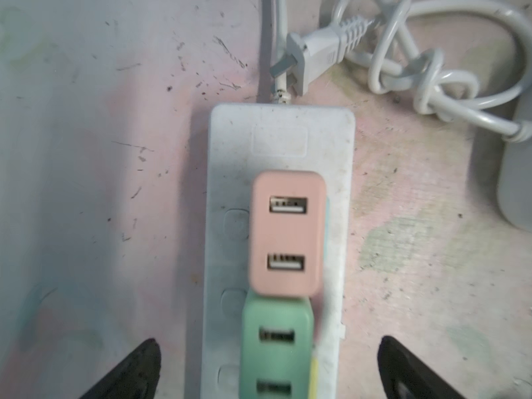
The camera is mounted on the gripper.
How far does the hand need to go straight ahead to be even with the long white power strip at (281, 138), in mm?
Close to 58 mm.
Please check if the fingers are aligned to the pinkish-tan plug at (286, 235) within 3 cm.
No.
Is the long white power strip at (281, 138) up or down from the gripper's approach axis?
You'd move up.
